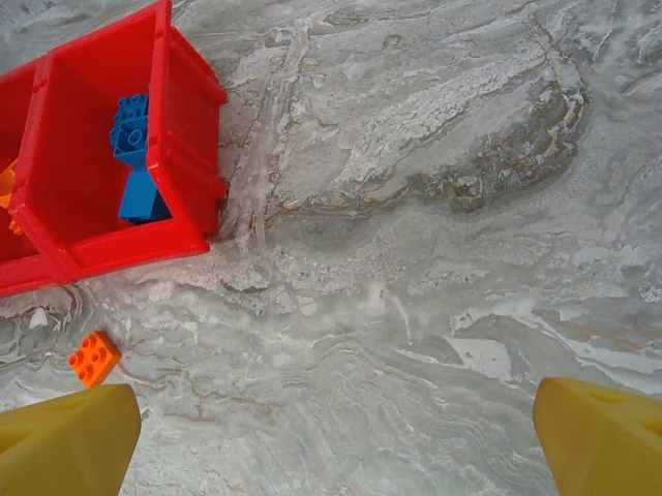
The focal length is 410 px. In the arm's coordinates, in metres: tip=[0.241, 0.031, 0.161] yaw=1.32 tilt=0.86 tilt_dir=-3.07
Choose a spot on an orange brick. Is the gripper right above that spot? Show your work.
Orange brick: at (94, 358)
Spot straight below the gripper: (430, 399)
Gap right in the picture ≈ -0.243 m
Gap up in the picture ≈ 0.033 m
Picture right, in the arm's axes = (cos(yaw), sin(yaw)) = (cos(1.32), sin(1.32)) = (0.248, 0.969)
Picture up, in the arm's axes = (-sin(yaw), cos(yaw)) = (-0.969, 0.248)
Move = gap right × picture right + gap up × picture up = -0.243 × (0.248, 0.969) + 0.033 × (-0.969, 0.248) = (-0.092, -0.227) m
Target = tip + move = (0.241, 0.031) + (-0.092, -0.227) = (0.149, -0.196) m
Distance to move = √((-0.092)² + (-0.227)²) = 0.245 m
Lined up (within 0.02 m)? 0.245 ≥ 0.02, so no
